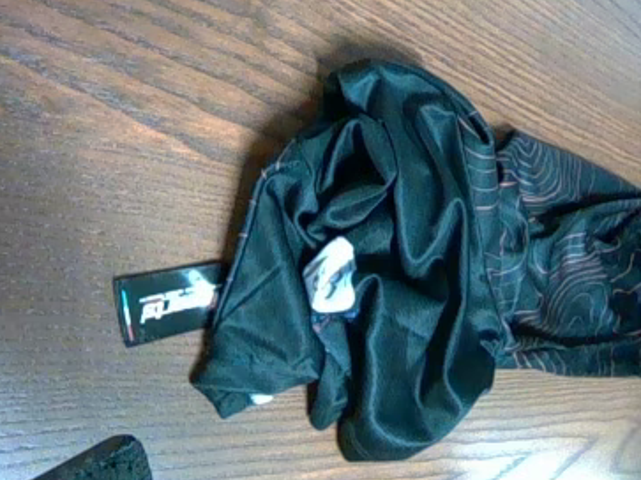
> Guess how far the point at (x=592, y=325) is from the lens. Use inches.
18.1 in
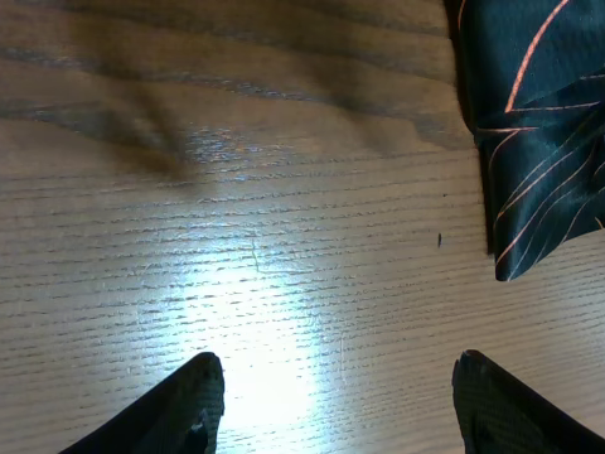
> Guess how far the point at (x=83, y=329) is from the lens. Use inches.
5.5 in
